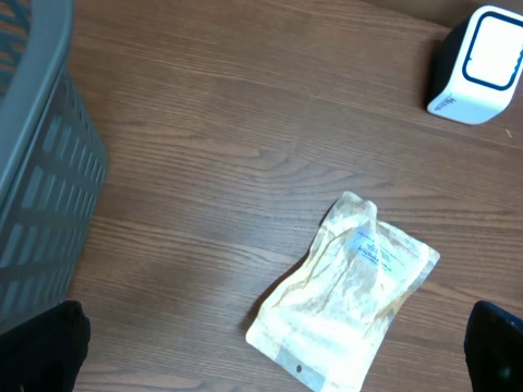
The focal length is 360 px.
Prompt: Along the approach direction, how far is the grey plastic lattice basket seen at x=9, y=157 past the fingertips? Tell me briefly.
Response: 0.08 m forward.

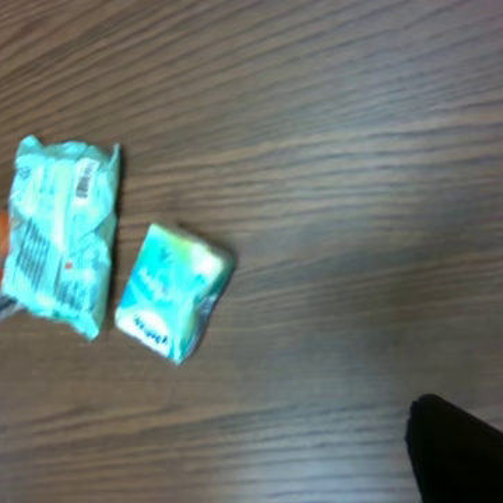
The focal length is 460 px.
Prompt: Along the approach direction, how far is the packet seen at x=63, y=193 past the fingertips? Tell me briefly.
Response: 0.22 m forward.

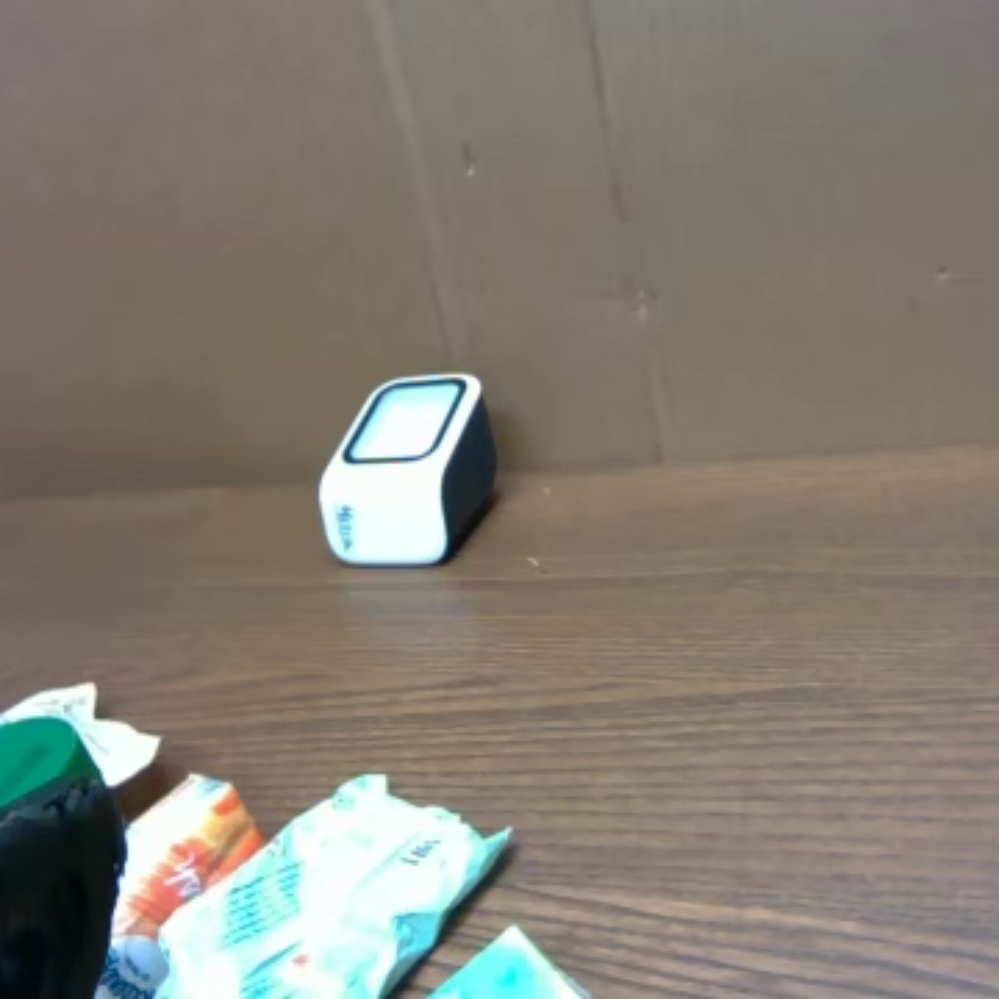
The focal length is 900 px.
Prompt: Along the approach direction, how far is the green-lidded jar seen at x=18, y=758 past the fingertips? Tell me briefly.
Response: 0.17 m forward.

